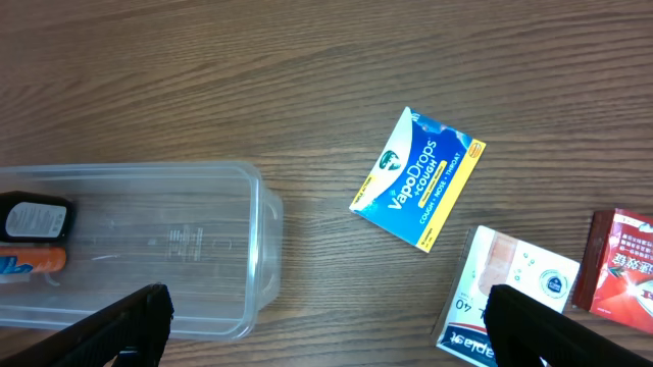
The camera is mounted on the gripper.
find the forward offset of the red box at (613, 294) from the fingertips along the gripper's axis
a) 277 mm b) 128 mm
Answer:
b
How much lateral travel brings the tool tip in line with the dark bottle?
a) left by 305 mm b) right by 305 mm
Answer:
a
Along the approach direction, how far must the gripper still advance to reach the container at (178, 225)?
a) 499 mm b) 345 mm c) 239 mm
Answer:
c
The dark bottle: how far in front of the fingers, along the direction the hand points?
a) 128 mm b) 226 mm c) 400 mm
Answer:
b
Compared with the jaws, is the container on the left or the right?
a) left b) right
Answer:
a
L/R offset to the red box from the tips?
a) right by 227 mm b) left by 227 mm
Answer:
a
